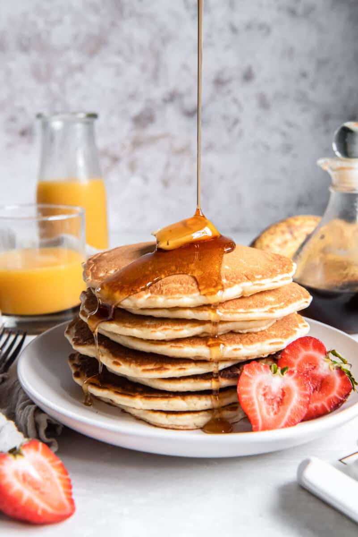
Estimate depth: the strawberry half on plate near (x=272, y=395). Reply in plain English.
It's 17.5 inches away.

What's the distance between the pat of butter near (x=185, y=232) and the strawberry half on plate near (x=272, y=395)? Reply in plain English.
I'd say 4.2 inches.

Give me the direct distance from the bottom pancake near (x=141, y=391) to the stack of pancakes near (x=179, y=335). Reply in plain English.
I'd say 1.4 inches.

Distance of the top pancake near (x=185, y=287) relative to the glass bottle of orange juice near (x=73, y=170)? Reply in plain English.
About 15.8 inches apart.

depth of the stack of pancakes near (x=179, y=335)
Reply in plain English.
About 17.9 inches from the camera.

